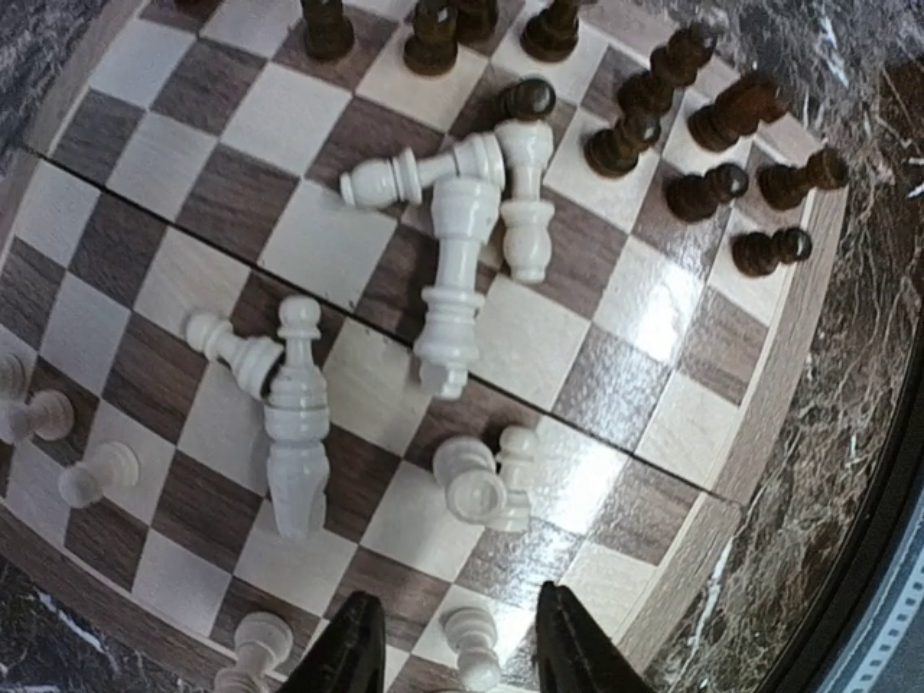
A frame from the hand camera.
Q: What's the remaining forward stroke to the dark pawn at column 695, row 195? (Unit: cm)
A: 7.3
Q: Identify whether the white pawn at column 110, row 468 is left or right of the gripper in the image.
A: left
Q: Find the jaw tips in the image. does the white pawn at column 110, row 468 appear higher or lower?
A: Higher.
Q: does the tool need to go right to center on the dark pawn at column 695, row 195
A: Yes.
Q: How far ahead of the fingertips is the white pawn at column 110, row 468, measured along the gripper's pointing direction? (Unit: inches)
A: 1.2
